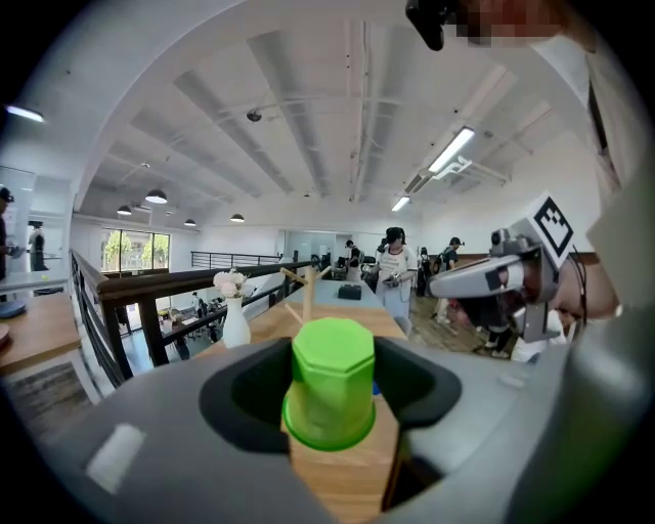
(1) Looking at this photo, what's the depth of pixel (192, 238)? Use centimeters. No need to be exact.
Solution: 596 cm
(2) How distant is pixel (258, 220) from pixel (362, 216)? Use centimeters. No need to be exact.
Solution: 425 cm
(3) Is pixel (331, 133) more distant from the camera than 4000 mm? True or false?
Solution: False
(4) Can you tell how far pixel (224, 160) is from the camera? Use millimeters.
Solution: 3467 mm
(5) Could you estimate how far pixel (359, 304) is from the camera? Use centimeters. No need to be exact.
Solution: 120 cm
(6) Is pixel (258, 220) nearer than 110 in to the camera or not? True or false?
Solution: False
